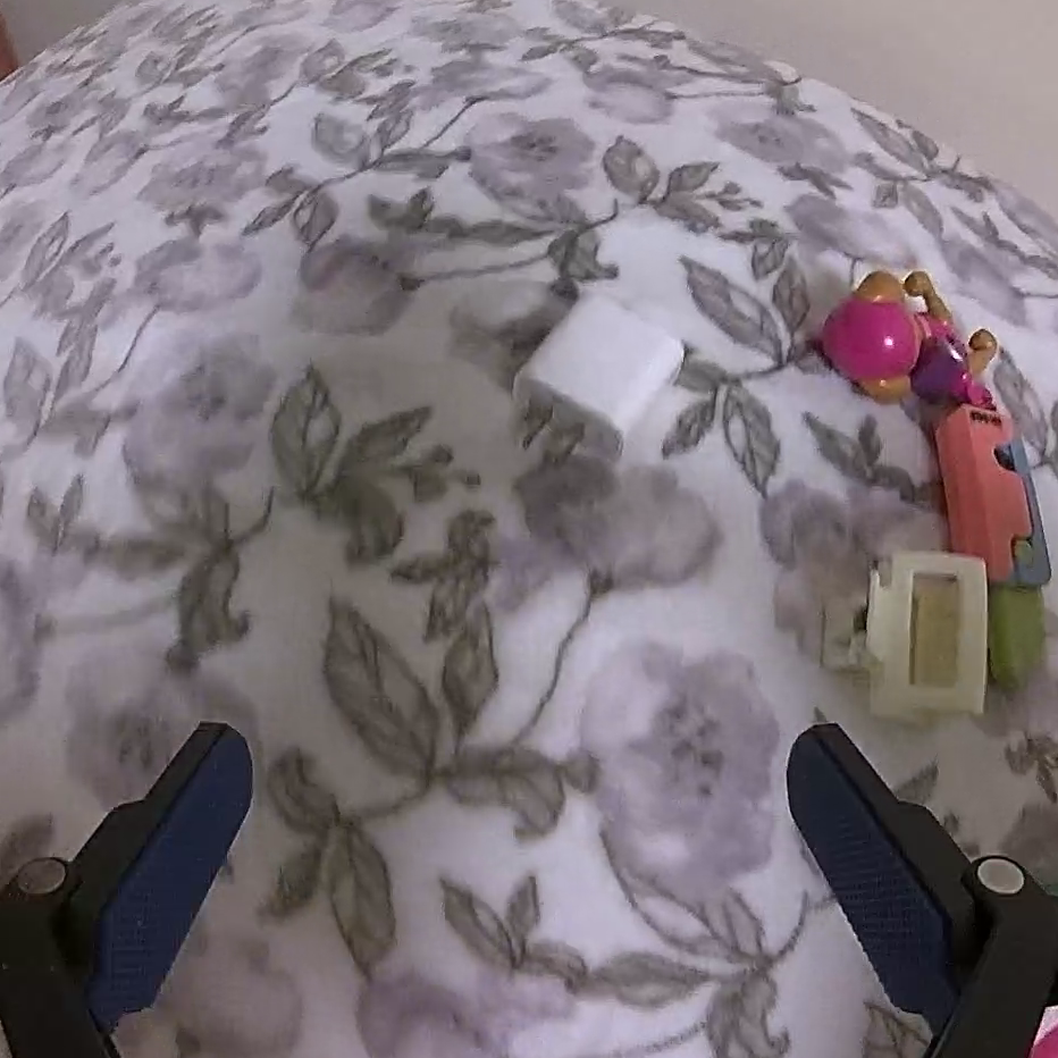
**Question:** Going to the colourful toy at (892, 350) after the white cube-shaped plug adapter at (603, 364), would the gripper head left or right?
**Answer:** right

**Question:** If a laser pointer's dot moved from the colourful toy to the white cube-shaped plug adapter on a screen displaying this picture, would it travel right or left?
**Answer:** left

